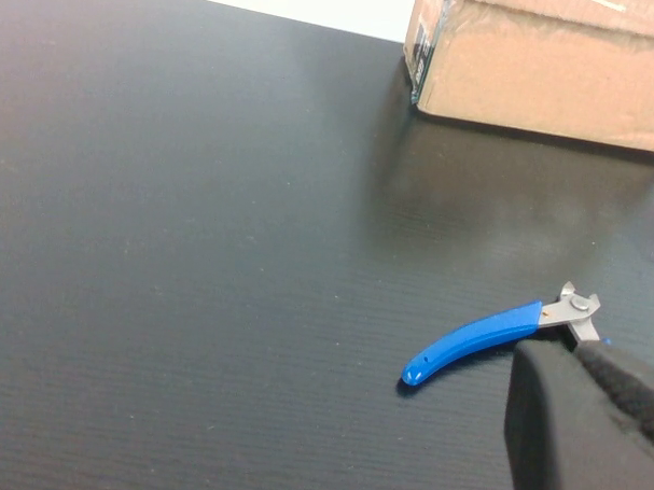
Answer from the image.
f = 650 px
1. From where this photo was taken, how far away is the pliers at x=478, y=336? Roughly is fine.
28cm
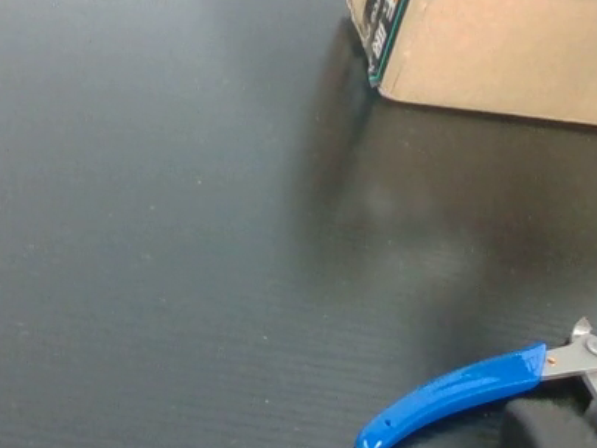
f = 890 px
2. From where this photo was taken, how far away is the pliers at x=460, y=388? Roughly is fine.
28cm
